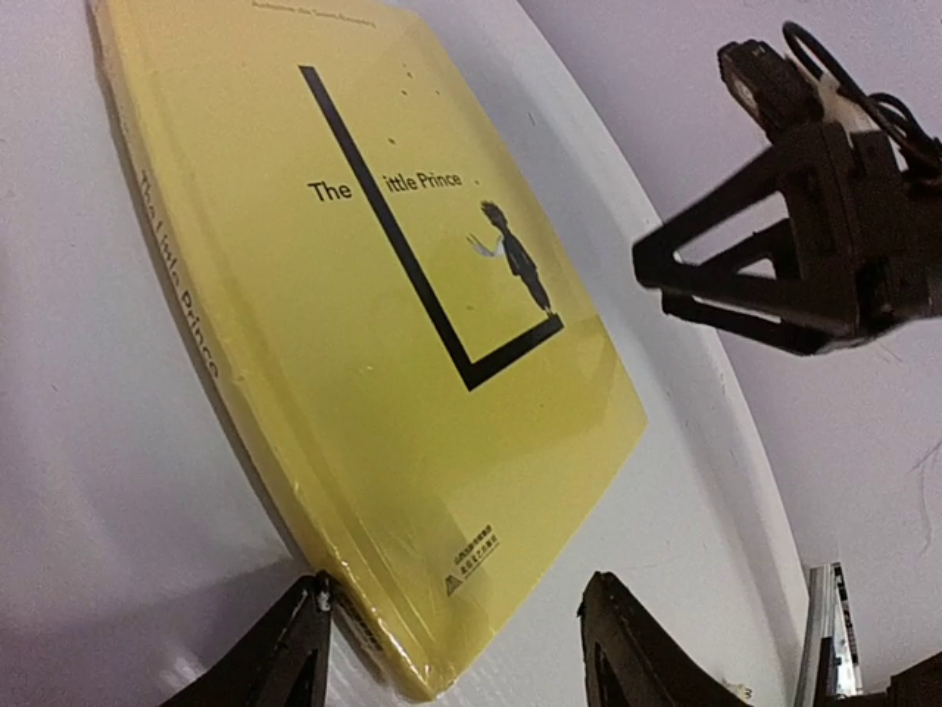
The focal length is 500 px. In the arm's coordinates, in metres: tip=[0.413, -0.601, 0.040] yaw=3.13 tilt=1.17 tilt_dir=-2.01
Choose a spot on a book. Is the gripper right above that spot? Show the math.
Book: at (414, 364)
Spot straight below the gripper: (418, 605)
Error right in the image ≈ -0.007 m
Error up in the image ≈ 0.057 m
Image right, in the arm's axes = (cos(yaw), sin(yaw)) = (cos(3.13), sin(3.13)) = (-1.000, 0.012)
Image up, in the arm's axes = (-sin(yaw), cos(yaw)) = (-0.012, -1.000)
Move = error right * image right + error up * image up = -0.007 * (-1.000, 0.012) + 0.057 * (-0.012, -1.000) = (0.006, -0.057) m
Goal = tip + move = (0.413, -0.601) + (0.006, -0.057) = (0.419, -0.658) m
Distance to move = sqrt(0.006^2 + (-0.057)^2) = 0.057 m
Lined up (within 0.02 m)? 0.057 >= 0.02, so no
